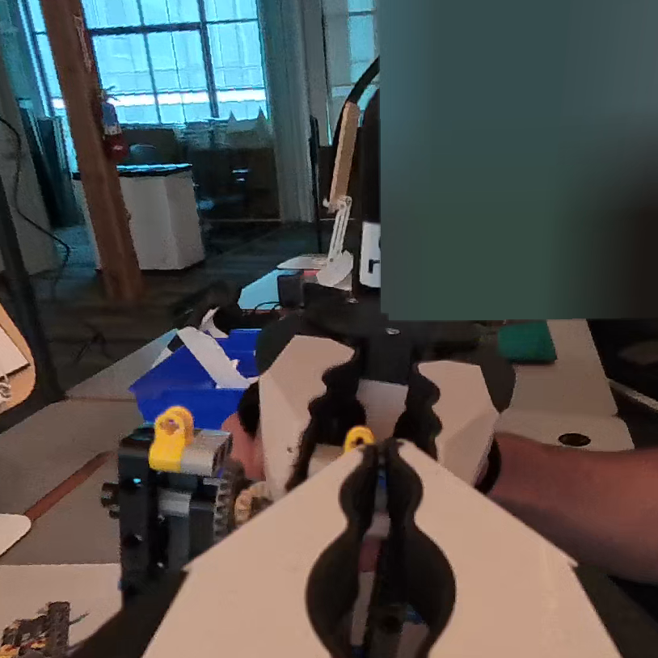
Need depth of pixel (65, 520) from the camera. (Unit: cm) Format: JSON Answer: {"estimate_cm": 61.4}
Say the depth of pixel (230, 529). (Unit: cm) Format: JSON Answer: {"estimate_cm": 16.9}
Estimate the distance from the camera to pixel (582, 611). (Unit: cm) Format: JSON Answer: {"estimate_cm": 7.7}
Please give distance of pixel (637, 514) from pixel (65, 520). (Unit: cm) Format: JSON Answer: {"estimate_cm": 50.7}
From where this photo was taken, how far away is pixel (637, 514) (cm)? Format: JSON Answer: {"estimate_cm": 38.8}
